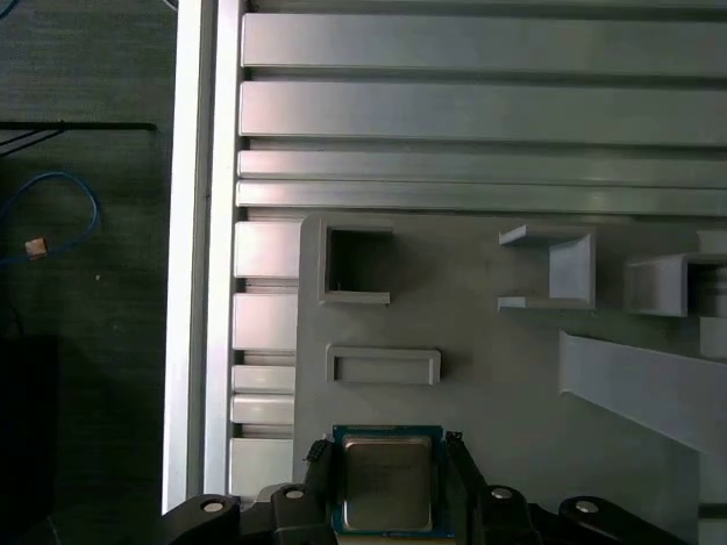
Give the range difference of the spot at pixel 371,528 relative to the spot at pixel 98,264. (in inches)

Something like -38.2 inches.

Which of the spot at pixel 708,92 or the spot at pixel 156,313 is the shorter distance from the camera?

Looks like the spot at pixel 708,92.

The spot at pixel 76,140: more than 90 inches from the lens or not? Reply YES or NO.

NO

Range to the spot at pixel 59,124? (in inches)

I'd estimate 39.4 inches.

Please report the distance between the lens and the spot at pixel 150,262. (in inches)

It's about 43.8 inches away.

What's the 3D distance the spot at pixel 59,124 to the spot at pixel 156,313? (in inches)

approx 18.4 inches

